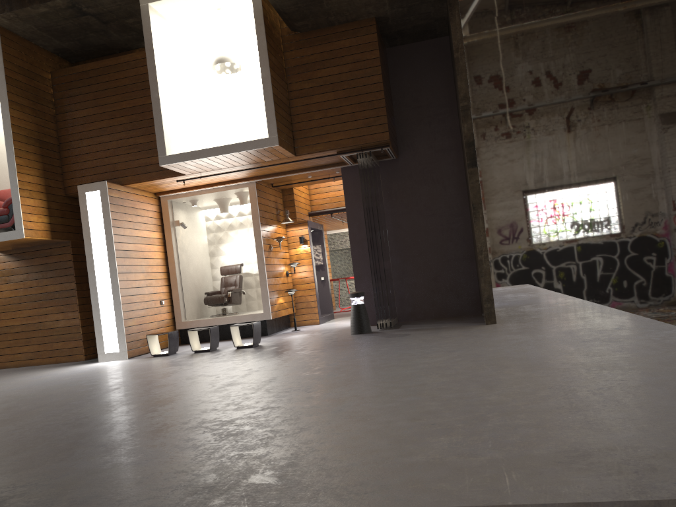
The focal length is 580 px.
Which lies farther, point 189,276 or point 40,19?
point 189,276

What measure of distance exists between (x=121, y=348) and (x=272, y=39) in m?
5.71

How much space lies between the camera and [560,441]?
2851 millimetres

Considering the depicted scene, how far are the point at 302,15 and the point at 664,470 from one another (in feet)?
28.1

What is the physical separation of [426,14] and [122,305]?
7.06m

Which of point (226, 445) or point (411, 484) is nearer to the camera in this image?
point (411, 484)

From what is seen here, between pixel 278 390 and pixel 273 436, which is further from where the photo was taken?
pixel 278 390

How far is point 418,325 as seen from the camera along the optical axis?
980 centimetres

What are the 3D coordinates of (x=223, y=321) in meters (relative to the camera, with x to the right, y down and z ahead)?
(-2.25, 0.76, 11.50)

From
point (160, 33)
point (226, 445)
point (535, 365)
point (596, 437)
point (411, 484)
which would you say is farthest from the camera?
point (160, 33)

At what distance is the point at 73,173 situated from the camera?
35.1ft

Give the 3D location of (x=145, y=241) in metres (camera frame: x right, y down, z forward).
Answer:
(-3.63, -0.78, 11.03)

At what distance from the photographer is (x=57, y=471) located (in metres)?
3.41

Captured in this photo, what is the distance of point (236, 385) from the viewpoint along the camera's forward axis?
18.9ft

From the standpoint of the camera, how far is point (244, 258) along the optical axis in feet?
43.1

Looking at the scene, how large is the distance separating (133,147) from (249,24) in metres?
3.01

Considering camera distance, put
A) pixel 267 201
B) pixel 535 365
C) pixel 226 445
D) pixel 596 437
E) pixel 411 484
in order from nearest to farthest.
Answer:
pixel 411 484 < pixel 596 437 < pixel 226 445 < pixel 535 365 < pixel 267 201

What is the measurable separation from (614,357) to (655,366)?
0.55 meters

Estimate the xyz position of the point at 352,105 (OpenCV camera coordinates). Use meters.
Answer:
(0.23, -2.91, 9.57)

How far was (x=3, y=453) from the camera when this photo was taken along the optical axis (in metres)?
4.04

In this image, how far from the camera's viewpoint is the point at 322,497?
2485mm

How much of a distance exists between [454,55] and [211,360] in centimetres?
561

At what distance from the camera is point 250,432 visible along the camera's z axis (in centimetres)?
378
